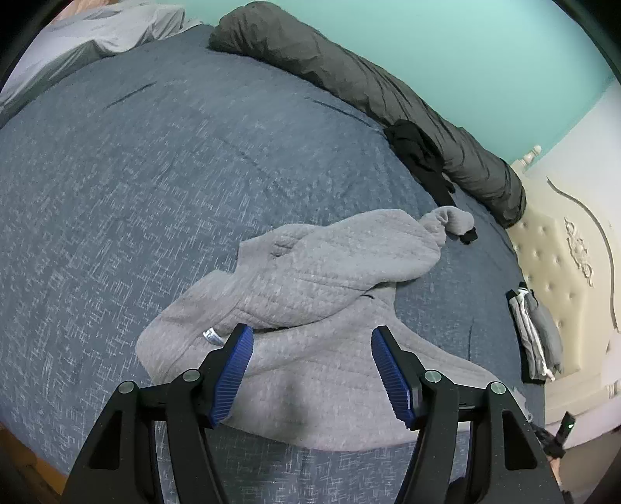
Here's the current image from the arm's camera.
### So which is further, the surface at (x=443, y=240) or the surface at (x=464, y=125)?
The surface at (x=464, y=125)

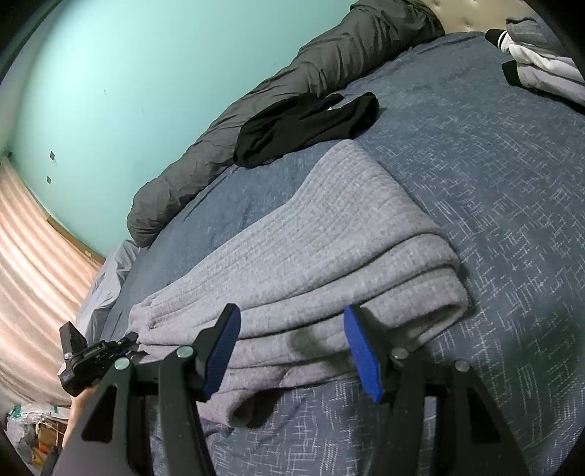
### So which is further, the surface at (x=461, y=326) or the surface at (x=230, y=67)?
The surface at (x=230, y=67)

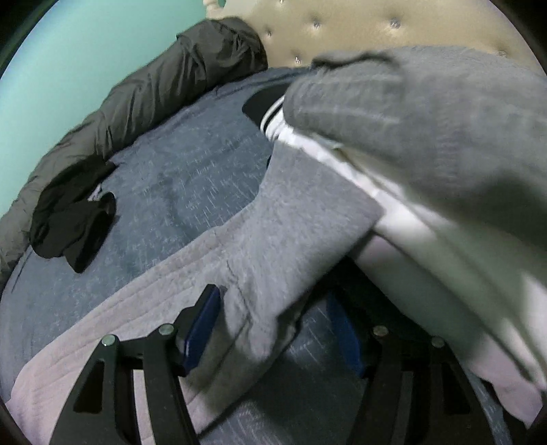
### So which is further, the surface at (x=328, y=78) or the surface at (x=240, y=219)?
The surface at (x=240, y=219)

